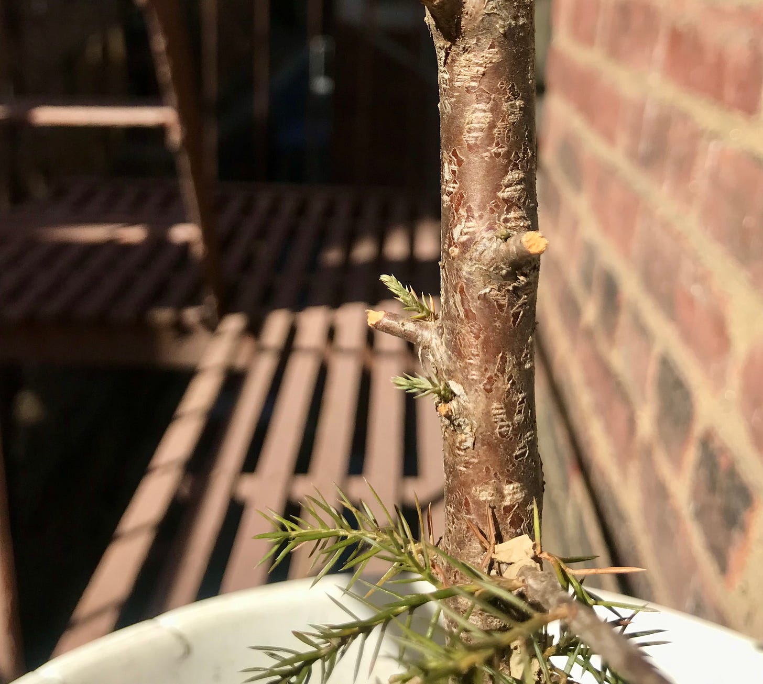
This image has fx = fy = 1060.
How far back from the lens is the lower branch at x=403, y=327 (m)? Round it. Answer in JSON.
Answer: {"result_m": 0.27}
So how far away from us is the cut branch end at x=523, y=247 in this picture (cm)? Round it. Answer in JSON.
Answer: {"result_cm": 24}
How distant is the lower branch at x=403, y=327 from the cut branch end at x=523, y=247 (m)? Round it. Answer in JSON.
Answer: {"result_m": 0.05}
